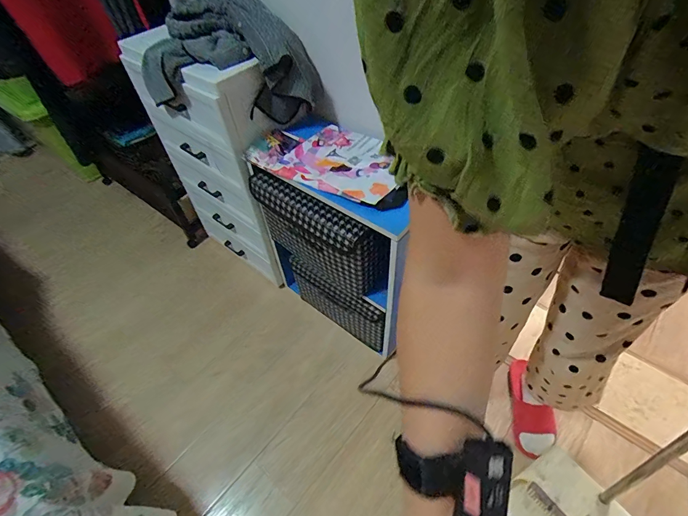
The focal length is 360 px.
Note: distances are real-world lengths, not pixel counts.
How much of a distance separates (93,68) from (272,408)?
1.124 meters

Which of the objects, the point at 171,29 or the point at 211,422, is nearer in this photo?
the point at 171,29

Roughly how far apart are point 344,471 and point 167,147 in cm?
105.5

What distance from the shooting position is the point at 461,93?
18.2 centimetres

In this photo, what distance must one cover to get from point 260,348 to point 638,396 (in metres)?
1.129

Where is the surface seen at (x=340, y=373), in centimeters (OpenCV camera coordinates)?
(-1.0, 36.2, 113.2)

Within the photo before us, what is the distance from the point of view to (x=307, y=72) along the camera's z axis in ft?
2.966

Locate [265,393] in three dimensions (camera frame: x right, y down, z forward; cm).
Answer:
(-23.9, 41.3, 110.5)

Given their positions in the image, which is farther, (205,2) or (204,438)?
(204,438)

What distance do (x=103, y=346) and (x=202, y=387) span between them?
366 millimetres

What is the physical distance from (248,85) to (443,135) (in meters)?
0.790

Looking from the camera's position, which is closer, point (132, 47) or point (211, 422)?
point (132, 47)

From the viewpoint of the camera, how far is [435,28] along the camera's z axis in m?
0.172

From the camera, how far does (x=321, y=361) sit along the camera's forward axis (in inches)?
45.21

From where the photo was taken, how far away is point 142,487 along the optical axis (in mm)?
949

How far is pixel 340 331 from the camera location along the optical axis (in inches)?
46.69

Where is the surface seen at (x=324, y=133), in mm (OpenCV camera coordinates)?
(-50, -323, 945)

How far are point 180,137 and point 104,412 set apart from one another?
83.4 centimetres

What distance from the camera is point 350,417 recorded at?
1067mm

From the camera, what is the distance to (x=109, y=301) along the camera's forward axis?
1281 mm

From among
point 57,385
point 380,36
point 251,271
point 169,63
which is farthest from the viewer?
point 251,271

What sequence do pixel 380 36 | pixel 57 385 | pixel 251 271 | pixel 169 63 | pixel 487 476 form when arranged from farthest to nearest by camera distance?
pixel 251 271 > pixel 57 385 > pixel 169 63 > pixel 487 476 > pixel 380 36

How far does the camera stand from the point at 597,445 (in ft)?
3.138
